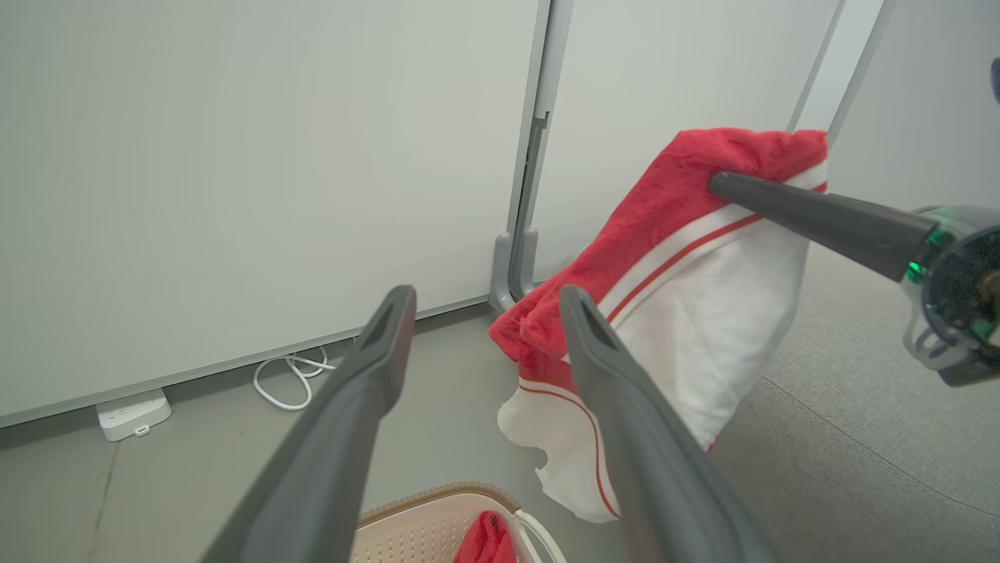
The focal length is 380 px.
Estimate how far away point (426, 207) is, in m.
0.728
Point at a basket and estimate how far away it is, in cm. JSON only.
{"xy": [411, 532], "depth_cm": 42.3}
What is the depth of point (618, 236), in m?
0.197
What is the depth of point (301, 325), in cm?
70.1
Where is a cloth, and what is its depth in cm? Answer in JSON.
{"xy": [685, 270], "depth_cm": 18.1}
